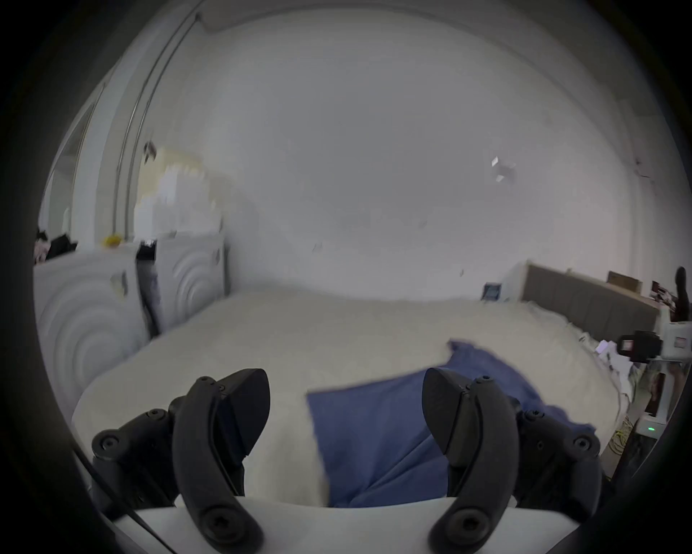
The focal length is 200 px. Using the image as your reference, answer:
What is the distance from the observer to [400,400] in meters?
0.425

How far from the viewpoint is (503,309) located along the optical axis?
3.385 feet

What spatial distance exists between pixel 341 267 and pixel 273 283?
0.466 m

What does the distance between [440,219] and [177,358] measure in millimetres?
1476

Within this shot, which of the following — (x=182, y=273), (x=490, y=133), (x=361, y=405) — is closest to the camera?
(x=361, y=405)

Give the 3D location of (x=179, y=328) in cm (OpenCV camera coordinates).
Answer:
(-65.3, 19.8, 60.8)

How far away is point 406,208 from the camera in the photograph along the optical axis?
3.860ft

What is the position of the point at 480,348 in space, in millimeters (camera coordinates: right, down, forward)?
(472, 251, 597)

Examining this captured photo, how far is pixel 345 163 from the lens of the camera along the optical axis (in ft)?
3.671

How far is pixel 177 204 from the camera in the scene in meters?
0.710

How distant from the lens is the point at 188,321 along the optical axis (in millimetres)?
669

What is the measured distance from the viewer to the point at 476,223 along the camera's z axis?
118.3 centimetres

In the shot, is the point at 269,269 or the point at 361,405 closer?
the point at 361,405

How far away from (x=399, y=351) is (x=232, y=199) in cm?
133.8

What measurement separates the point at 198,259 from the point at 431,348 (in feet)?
3.730

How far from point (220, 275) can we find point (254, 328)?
2.012 feet

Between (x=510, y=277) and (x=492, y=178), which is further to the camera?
(x=510, y=277)

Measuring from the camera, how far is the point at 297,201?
1.181m

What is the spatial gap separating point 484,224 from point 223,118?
203.8 cm

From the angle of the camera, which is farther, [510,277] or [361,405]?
[510,277]

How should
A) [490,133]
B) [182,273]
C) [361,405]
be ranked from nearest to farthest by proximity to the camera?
[361,405] → [182,273] → [490,133]

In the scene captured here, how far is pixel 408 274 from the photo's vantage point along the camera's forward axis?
126.5cm

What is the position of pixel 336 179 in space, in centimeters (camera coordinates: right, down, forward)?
(-5.9, -59.0, 114.4)
